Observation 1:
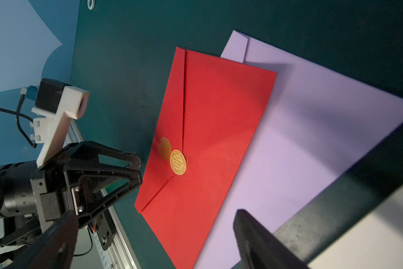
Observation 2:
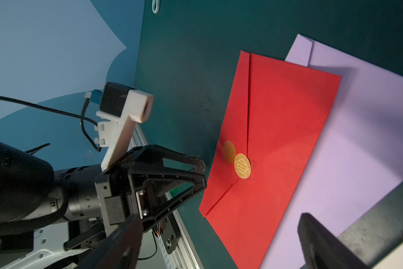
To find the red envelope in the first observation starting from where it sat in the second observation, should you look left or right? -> left
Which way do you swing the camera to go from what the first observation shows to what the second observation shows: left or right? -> left
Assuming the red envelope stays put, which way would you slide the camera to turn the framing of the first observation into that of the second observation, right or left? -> left
